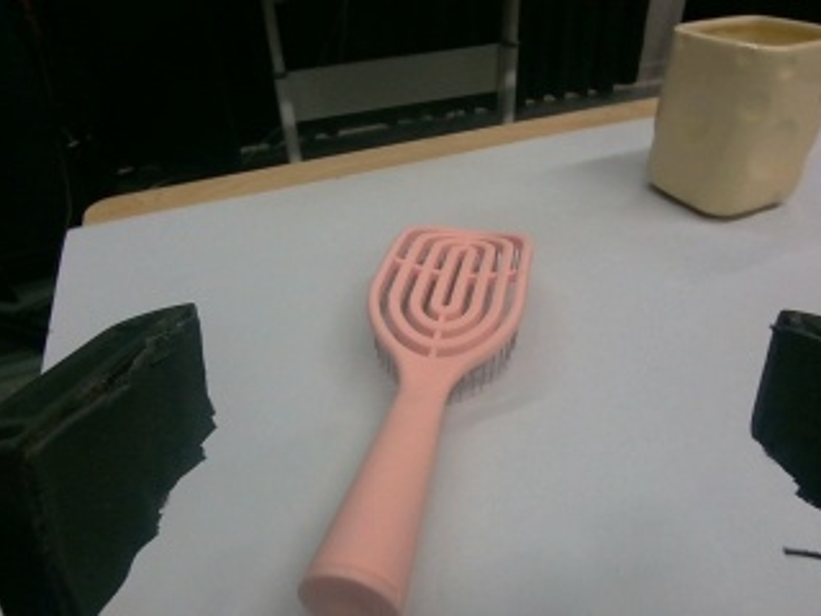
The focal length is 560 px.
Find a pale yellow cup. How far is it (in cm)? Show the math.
Position in the image: (755, 70)
Edge pixels: (660, 94), (817, 131)
Size in the image = √((817 - 660)² + (131 - 94)²) = 161 px
Real size ≈ 10.0 cm
Depth = focal length · real size / size in the image = 560 · 10.0 / 161 = 34.8 cm
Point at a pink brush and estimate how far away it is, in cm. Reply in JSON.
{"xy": [450, 286], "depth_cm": 27.0}
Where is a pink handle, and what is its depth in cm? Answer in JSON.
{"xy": [355, 583], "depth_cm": 14.9}
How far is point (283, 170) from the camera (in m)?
0.515
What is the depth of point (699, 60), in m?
0.342
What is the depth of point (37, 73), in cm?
110.8
